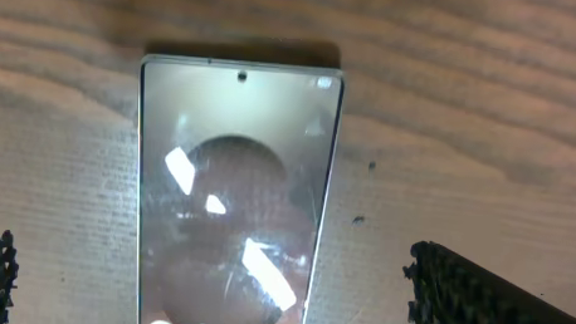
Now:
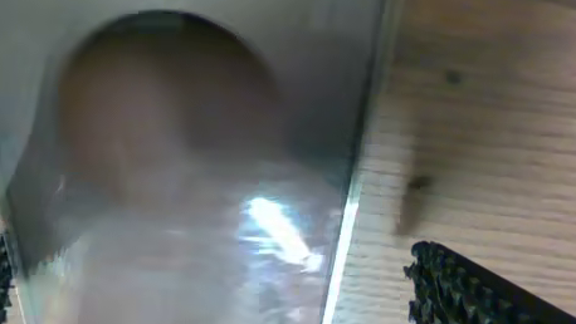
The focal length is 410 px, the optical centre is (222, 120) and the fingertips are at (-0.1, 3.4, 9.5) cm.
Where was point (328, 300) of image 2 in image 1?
[309, 284]
